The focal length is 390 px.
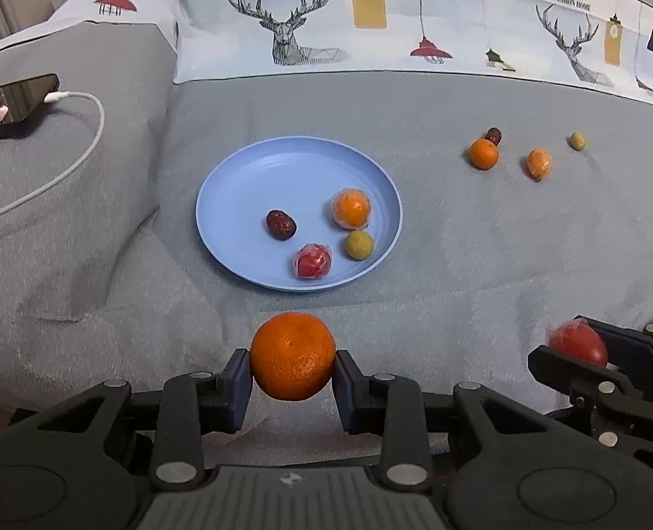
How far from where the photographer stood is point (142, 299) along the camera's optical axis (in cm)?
28.2

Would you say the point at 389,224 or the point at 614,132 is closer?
the point at 389,224

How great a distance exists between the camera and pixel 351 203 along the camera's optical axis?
14.03 inches

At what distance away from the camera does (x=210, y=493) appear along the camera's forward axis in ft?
0.18

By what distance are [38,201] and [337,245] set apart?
0.26 m

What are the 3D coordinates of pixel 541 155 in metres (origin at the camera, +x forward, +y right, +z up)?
(0.432, 0.275, 0.138)

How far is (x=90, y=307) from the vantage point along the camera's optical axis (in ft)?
0.76

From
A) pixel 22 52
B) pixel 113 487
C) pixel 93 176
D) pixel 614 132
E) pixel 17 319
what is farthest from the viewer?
pixel 614 132

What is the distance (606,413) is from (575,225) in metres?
0.37

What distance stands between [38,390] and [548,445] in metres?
0.25

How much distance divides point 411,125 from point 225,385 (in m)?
0.46

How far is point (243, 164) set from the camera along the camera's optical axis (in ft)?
1.32

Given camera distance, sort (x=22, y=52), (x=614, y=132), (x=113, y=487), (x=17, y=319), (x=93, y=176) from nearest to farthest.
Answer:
(x=113, y=487)
(x=17, y=319)
(x=93, y=176)
(x=22, y=52)
(x=614, y=132)

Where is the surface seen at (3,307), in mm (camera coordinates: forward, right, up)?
(170, -187, -26)

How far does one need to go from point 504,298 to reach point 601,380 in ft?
0.75

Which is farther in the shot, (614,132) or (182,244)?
(614,132)

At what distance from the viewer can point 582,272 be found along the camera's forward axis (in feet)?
1.19

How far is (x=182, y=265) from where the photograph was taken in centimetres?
34.2

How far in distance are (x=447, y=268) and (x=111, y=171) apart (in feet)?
1.01

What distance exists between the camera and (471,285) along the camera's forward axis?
1.149 ft

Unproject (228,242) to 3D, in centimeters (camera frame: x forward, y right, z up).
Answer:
(35.3, -9.0, 2.1)

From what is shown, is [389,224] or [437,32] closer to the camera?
[389,224]

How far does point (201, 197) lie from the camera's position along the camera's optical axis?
36.1 centimetres
